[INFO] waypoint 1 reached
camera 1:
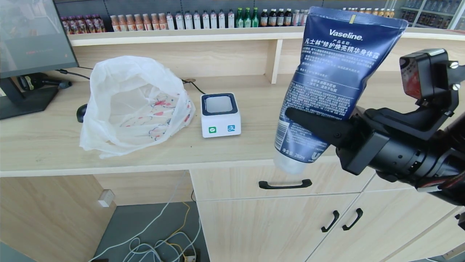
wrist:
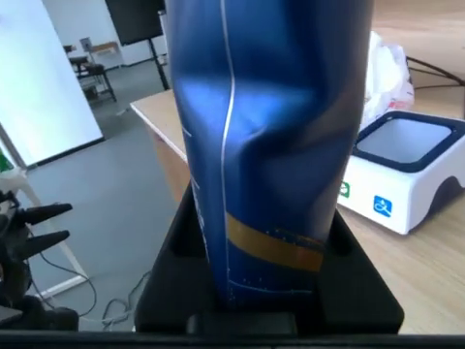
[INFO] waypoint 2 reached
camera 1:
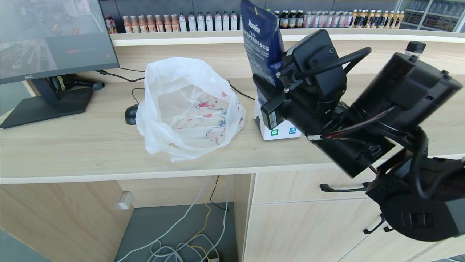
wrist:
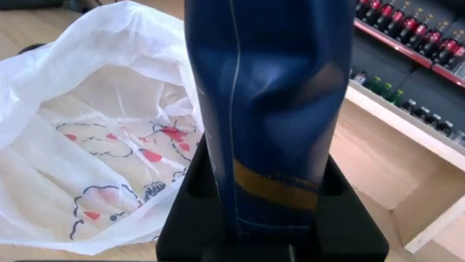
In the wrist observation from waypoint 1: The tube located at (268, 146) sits five centimetres from the camera.
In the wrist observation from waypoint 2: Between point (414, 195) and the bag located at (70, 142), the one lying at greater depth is point (414, 195).
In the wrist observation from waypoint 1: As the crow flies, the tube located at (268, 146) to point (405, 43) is seventy-five centimetres.
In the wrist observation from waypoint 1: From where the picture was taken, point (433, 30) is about fifty-nine centimetres away.
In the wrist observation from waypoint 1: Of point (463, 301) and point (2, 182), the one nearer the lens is point (463, 301).
